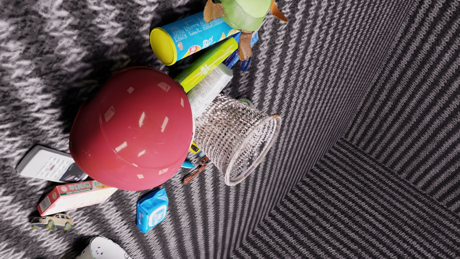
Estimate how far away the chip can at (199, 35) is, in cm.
66.2
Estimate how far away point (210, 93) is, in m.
0.763
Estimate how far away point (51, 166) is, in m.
0.617
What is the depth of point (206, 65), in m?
0.707
